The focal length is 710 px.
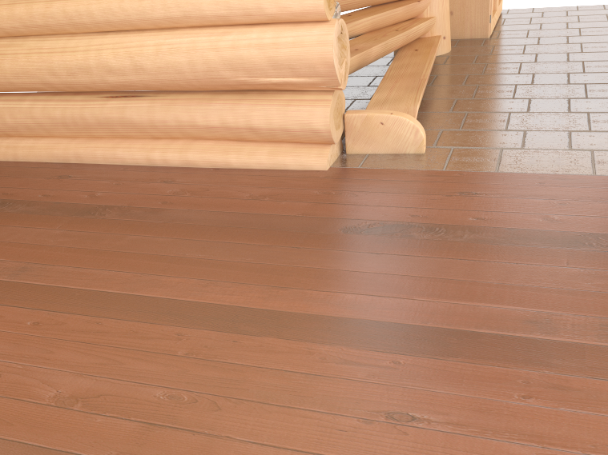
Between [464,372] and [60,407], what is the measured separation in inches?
56.0

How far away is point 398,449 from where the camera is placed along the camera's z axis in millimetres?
2160

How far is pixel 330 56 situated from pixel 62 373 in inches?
94.7

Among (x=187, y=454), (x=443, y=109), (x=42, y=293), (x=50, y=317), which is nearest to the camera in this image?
(x=187, y=454)

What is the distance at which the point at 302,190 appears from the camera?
13.7 ft

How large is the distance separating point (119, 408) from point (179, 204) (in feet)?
6.16

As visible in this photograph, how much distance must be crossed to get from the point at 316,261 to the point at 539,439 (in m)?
1.42

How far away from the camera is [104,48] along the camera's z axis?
15.2 ft

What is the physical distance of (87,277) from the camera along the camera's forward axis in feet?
11.0

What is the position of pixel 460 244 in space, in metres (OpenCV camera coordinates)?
(0.73, 0.08, 3.40)

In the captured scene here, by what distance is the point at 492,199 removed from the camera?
12.6 ft

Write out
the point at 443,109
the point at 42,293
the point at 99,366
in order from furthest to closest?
1. the point at 443,109
2. the point at 42,293
3. the point at 99,366

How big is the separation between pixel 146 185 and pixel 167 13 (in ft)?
3.52

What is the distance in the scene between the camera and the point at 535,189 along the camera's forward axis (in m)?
3.94

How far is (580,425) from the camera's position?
221 cm

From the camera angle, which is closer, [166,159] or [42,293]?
[42,293]

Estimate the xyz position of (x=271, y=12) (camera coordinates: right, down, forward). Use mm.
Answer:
(-189, -1259, 4190)

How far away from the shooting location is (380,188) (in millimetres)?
4123

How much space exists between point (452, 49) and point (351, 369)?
18.6ft

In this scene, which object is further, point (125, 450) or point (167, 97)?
point (167, 97)

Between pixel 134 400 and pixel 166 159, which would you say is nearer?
pixel 134 400

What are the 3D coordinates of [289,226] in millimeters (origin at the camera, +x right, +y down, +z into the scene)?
(-76, -4, 3728)

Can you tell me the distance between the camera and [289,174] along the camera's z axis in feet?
14.6
